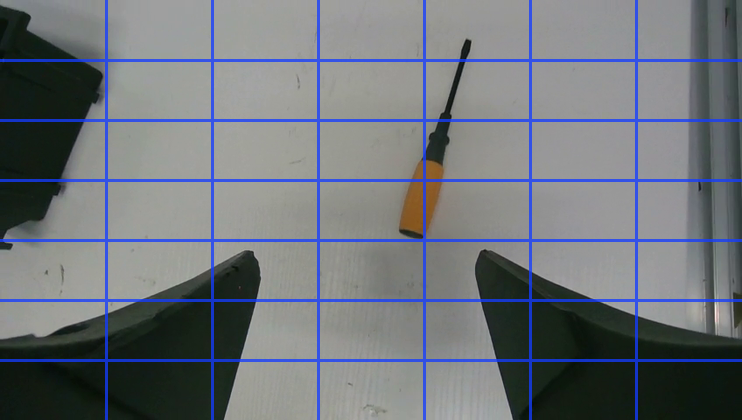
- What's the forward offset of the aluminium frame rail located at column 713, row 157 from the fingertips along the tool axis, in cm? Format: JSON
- {"result_cm": 11.2}
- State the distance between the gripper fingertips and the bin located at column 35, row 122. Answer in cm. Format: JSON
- {"result_cm": 32.3}
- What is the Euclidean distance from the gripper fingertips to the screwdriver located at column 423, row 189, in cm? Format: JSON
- {"result_cm": 12.5}
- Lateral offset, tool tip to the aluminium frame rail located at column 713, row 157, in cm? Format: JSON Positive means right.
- {"right_cm": 24.2}
